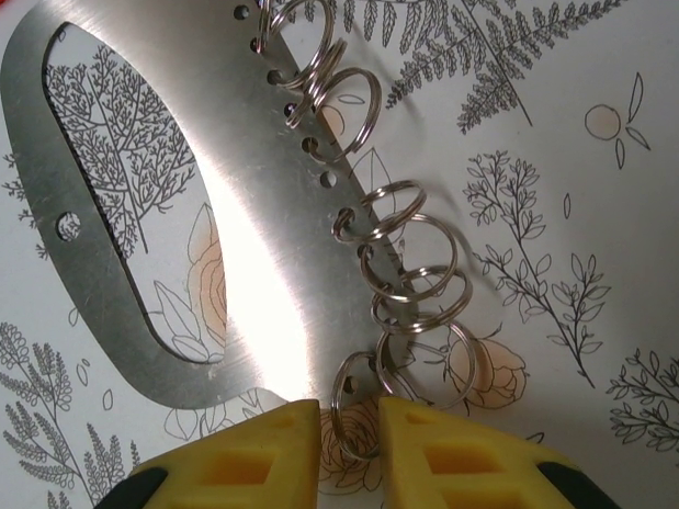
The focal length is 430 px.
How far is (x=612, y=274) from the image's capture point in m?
0.10

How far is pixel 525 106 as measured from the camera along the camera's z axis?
0.336 feet

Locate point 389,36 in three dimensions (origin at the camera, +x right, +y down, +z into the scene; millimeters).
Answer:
(13, -55, 108)

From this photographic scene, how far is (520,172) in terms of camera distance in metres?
0.10

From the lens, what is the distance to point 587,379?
0.10 meters

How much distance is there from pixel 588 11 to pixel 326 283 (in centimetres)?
9.1

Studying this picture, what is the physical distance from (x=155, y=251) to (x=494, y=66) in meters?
0.10

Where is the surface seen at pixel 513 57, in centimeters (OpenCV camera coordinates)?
(4.3, -4.8, 10.3)

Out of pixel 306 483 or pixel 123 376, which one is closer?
pixel 306 483

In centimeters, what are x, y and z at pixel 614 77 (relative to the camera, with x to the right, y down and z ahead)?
(6.5, -4.2, 10.0)

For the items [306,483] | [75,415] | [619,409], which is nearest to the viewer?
[306,483]

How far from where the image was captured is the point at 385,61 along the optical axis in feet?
0.35

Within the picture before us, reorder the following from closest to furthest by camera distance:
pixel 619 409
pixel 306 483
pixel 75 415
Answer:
pixel 306 483 < pixel 619 409 < pixel 75 415

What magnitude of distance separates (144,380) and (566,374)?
10.6 cm

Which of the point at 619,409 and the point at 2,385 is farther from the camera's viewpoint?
the point at 2,385

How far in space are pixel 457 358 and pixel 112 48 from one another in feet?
0.41

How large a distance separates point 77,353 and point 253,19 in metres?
0.10

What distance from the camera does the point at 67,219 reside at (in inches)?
4.72

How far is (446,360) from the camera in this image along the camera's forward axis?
10.3 centimetres

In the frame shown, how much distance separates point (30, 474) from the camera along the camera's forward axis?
0.388 ft

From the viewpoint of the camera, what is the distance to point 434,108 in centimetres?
10.6

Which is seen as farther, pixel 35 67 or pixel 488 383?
pixel 35 67

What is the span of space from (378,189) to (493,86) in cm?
3.7
